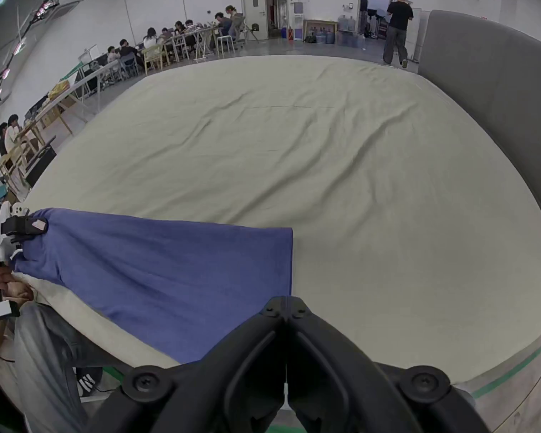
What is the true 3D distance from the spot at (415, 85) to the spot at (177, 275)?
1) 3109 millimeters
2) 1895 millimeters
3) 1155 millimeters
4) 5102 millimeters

3

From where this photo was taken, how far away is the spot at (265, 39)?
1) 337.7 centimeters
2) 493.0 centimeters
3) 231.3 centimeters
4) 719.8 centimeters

2

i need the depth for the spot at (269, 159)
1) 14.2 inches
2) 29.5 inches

1

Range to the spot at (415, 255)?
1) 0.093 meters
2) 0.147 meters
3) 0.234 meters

3

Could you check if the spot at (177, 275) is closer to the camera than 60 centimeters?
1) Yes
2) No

1

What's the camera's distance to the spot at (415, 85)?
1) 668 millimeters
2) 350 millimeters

1

